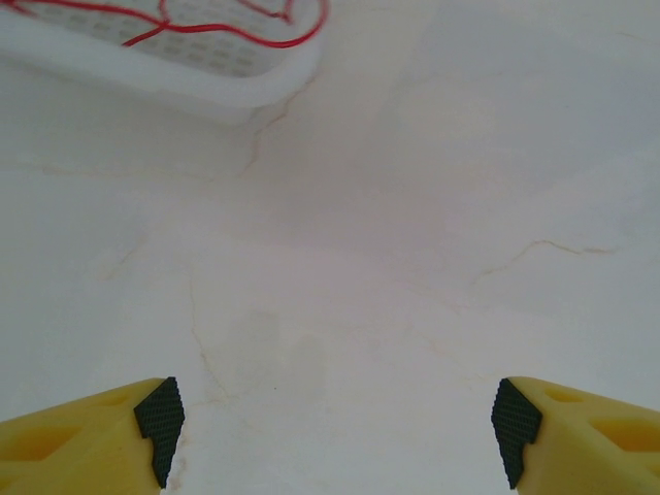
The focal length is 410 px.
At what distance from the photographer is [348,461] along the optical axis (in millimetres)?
254

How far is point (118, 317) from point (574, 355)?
31.6 cm

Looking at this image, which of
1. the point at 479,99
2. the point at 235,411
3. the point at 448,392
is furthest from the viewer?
the point at 479,99

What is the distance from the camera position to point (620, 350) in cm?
30.4

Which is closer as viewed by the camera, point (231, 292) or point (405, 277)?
point (231, 292)

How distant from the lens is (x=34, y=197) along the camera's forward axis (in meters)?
0.250

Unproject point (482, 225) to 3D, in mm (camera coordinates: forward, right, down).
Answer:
(303, 113, -16)

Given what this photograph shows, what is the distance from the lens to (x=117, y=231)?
25.5cm

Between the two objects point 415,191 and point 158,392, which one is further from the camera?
point 415,191

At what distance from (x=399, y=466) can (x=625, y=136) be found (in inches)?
12.85

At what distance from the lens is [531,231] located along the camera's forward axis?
1.015 ft

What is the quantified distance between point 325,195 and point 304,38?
117 mm

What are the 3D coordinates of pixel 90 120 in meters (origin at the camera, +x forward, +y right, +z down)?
(0.265, -0.159, -0.084)

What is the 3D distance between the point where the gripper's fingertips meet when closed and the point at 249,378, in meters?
0.174

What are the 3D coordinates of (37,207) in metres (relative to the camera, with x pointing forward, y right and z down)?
(0.249, -0.182, -0.024)

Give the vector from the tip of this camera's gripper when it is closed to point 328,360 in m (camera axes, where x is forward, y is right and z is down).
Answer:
(0.170, -0.003, 0.039)

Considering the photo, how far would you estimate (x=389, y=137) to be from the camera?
0.302 metres

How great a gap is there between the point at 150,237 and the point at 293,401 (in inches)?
5.44

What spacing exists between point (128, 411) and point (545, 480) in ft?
0.255

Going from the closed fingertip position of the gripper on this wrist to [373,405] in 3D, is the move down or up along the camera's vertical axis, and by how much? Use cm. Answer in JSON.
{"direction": "down", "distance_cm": 6.9}

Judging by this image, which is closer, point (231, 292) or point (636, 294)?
point (231, 292)

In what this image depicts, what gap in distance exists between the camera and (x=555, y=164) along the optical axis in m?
0.325

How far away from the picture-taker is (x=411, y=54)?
32.0 cm

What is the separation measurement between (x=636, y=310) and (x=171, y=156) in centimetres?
36.5

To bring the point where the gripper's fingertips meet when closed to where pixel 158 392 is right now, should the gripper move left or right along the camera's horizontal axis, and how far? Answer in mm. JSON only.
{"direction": "left", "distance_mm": 38}

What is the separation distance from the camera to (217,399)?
0.810ft

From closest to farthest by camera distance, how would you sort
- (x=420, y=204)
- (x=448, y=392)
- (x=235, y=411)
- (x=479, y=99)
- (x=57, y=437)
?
1. (x=57, y=437)
2. (x=235, y=411)
3. (x=448, y=392)
4. (x=420, y=204)
5. (x=479, y=99)
